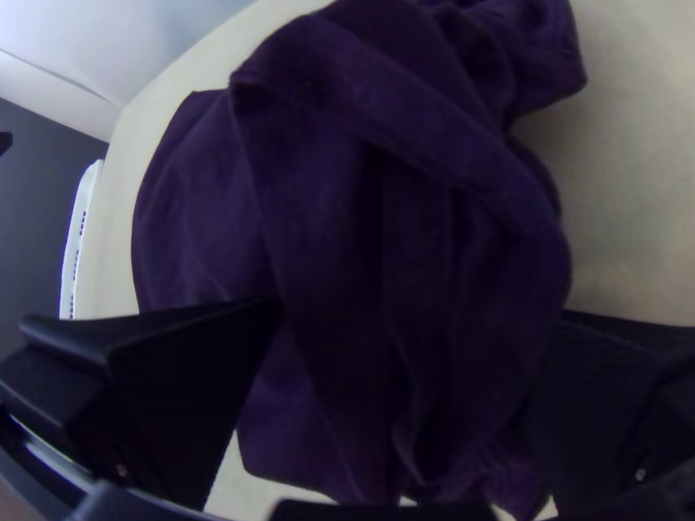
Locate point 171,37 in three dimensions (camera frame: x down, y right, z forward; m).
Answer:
(-0.436, -0.380, 0.526)

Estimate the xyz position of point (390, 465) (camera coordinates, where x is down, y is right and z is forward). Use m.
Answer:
(0.062, 0.011, 0.089)

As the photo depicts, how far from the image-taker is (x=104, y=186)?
55.6 cm

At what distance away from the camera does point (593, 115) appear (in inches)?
4.19

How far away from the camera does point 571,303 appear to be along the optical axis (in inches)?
4.25

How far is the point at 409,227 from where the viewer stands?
75mm

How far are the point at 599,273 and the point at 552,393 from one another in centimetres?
6.1

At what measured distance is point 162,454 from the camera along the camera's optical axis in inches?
2.20

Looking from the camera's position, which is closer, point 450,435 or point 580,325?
point 580,325

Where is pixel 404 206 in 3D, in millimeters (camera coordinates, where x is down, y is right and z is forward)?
(-12, 13, 75)

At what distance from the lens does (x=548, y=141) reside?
0.119 m

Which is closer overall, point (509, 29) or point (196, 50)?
point (509, 29)

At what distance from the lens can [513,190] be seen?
66 mm

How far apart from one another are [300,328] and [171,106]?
0.429 meters

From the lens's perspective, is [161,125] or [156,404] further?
[161,125]

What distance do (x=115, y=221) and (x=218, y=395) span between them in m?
0.502

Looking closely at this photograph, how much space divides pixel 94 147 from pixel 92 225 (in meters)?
1.082

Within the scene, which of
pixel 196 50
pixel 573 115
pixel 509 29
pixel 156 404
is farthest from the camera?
pixel 196 50

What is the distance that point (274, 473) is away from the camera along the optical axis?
10.8 centimetres

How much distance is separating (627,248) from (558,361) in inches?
2.65

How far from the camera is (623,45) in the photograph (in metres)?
0.095

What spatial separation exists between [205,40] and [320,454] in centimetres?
48.4

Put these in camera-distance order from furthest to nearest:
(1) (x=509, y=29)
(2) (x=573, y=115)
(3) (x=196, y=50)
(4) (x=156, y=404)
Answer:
(3) (x=196, y=50)
(2) (x=573, y=115)
(1) (x=509, y=29)
(4) (x=156, y=404)
